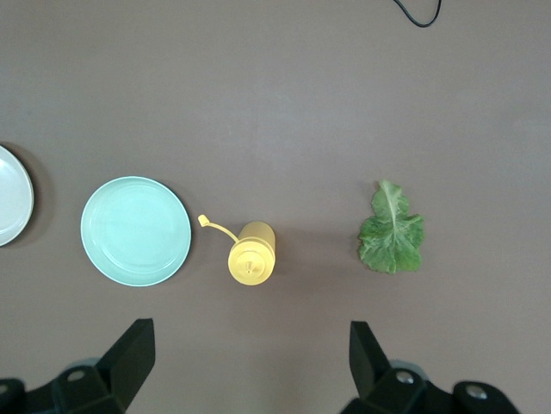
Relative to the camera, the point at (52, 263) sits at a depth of 24.6 inches.
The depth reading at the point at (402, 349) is 24.7 inches.
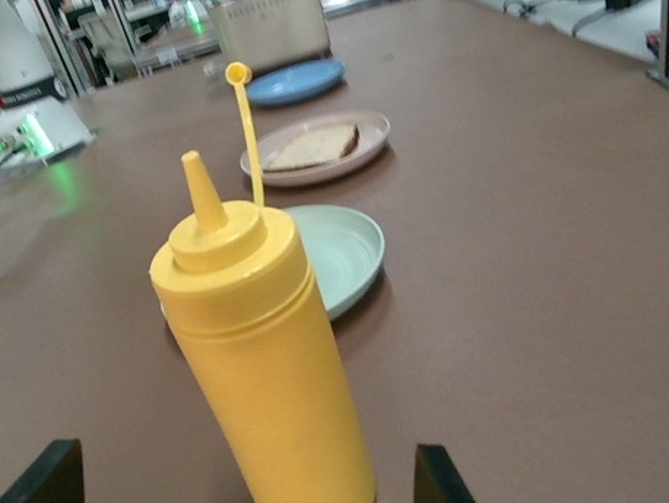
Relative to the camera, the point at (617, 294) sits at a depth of 15.5 inches.
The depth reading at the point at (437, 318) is 16.2 inches.
